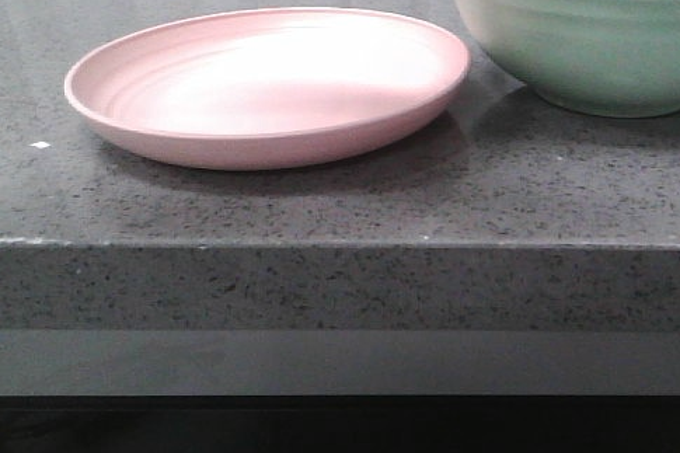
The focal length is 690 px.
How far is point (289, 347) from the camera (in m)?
0.29
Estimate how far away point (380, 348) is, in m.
0.29
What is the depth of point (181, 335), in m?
0.29
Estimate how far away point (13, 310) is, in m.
0.26
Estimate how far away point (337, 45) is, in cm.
43.8
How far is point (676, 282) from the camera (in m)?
0.26
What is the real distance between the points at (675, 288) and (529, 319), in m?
0.06
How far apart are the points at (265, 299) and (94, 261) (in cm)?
6.3
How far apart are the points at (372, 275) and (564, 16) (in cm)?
13.3
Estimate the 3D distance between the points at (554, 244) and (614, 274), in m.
0.03
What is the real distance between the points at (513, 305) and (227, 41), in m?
0.26
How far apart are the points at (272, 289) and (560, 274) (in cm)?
10.7
